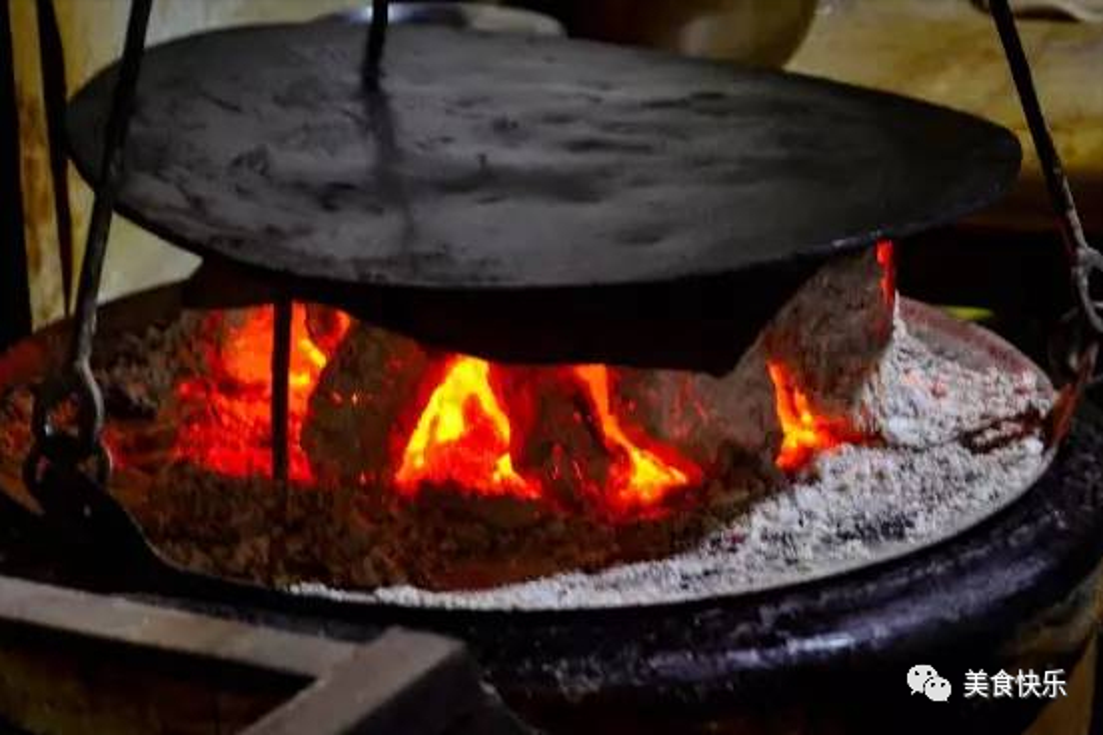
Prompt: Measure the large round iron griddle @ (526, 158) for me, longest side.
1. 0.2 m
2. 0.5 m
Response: 2

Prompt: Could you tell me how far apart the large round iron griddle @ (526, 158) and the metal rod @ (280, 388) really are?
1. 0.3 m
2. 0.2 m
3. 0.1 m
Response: 2

